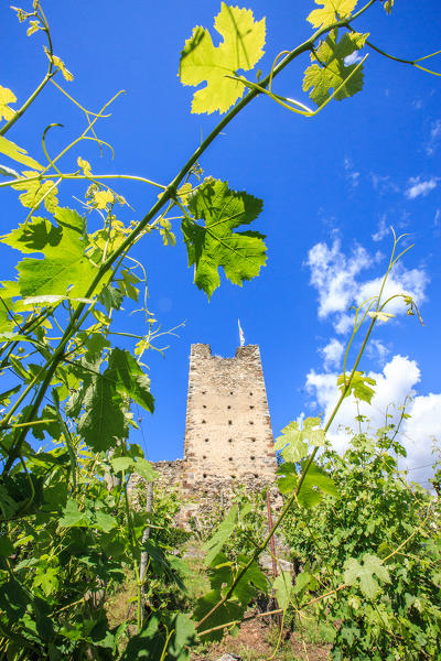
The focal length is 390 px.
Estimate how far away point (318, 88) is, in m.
0.442
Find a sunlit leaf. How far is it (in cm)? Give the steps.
Pixel: (223, 236)
Edge pixels: (217, 180), (230, 281)
Apparent size = sqrt((230 - 217)^2 + (281 - 180)^2) = 102 px
Real size: about 11.5 cm
Distance = focal length * real size / apparent size = 390 * 11.5 / 102 = 44.0 cm
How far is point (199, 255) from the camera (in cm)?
44.4
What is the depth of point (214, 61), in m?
0.405
